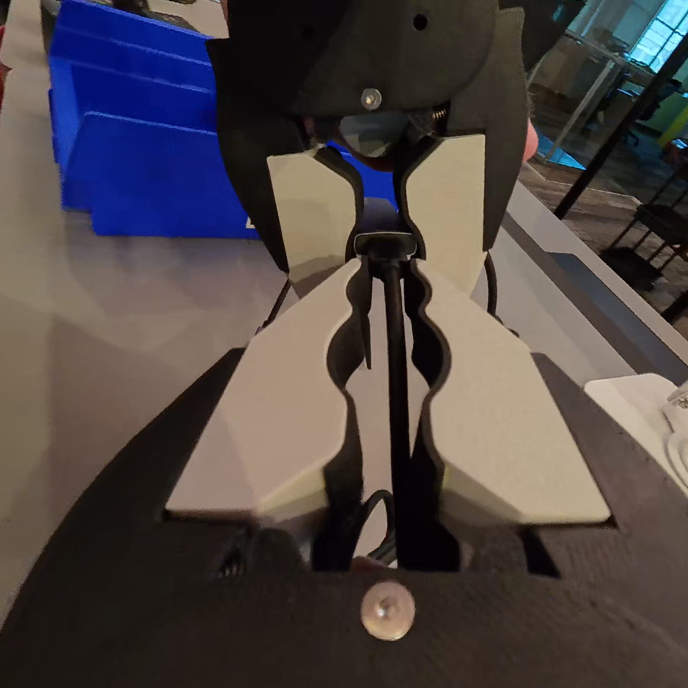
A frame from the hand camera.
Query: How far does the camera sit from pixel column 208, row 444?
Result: 3.0 inches.
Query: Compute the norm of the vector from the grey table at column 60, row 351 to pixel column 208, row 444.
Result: 9.8 inches.
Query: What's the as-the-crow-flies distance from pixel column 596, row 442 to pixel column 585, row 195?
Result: 155.3 inches.
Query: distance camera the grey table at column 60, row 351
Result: 11.0 inches.
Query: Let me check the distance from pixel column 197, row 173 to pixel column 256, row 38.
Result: 9.2 inches.
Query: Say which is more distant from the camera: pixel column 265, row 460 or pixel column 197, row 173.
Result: Pixel column 197, row 173.
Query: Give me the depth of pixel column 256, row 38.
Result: 4.5 inches.
